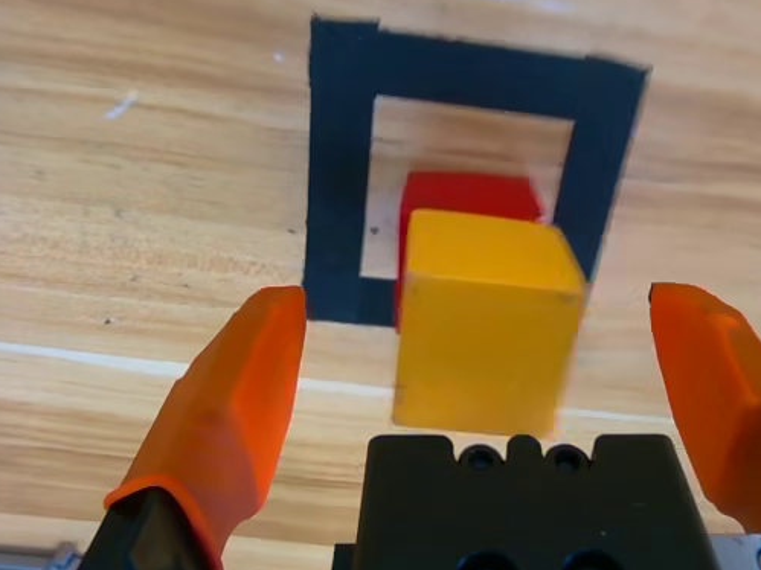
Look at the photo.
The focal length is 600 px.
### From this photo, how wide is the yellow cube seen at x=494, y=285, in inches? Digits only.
1.5

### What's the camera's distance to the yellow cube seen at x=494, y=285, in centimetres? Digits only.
12.4

